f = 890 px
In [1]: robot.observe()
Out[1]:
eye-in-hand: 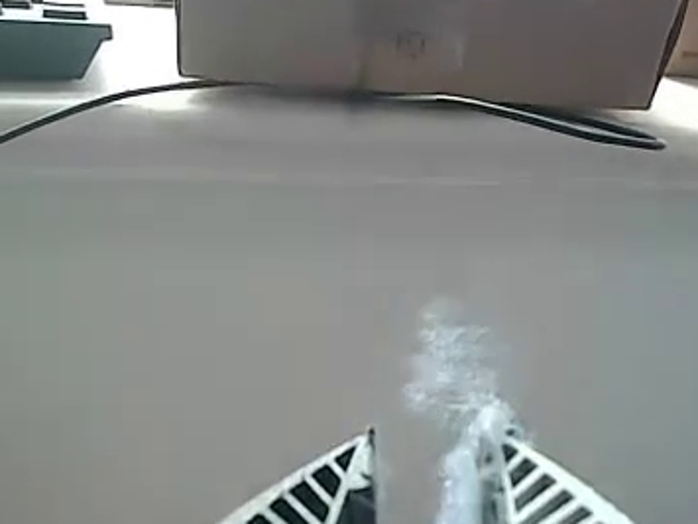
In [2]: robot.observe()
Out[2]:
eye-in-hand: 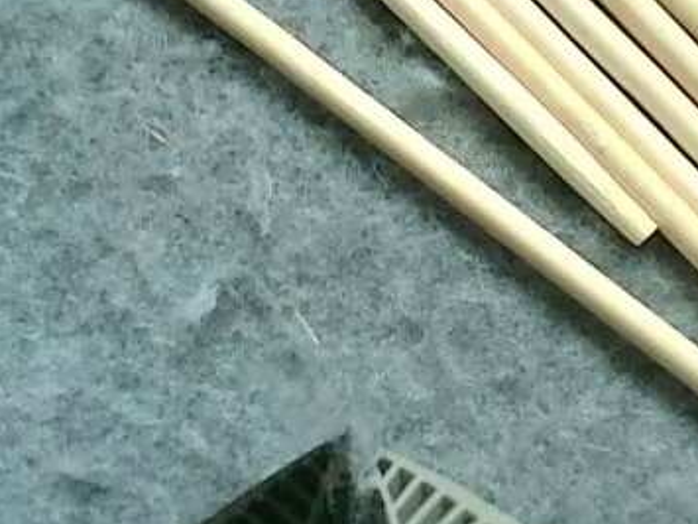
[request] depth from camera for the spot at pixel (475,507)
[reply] 10.9 centimetres.
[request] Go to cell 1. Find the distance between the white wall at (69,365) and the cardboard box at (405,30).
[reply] 19.5 centimetres.
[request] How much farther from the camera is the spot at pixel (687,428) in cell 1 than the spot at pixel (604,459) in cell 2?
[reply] 32.5 centimetres.
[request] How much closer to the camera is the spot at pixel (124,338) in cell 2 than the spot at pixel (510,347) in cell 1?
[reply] 27.4 centimetres.
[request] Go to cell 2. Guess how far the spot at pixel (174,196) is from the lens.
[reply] 14.2 centimetres.
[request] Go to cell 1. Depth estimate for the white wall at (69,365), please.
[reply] 37.9 centimetres.
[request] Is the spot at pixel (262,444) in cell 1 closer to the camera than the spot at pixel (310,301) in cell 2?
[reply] No.
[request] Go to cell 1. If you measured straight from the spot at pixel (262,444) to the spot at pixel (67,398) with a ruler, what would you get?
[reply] 8.9 centimetres.
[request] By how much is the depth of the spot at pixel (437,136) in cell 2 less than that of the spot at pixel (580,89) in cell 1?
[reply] 19.2 centimetres.
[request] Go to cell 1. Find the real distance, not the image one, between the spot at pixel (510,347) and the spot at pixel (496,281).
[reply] 4.0 centimetres.
